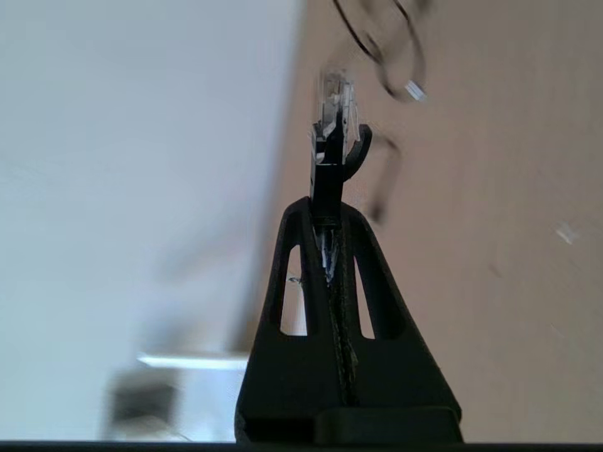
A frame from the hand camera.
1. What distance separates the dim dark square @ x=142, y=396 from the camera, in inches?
Approx. 19.6 in.
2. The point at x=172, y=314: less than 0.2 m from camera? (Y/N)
N.
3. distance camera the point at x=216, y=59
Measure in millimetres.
Approx. 522 mm.
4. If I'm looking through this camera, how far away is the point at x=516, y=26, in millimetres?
Approx. 396 mm.
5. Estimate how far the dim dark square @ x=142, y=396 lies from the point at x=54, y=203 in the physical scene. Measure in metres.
Approx. 0.257 m.
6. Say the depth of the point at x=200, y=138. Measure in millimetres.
Approx. 517 mm.
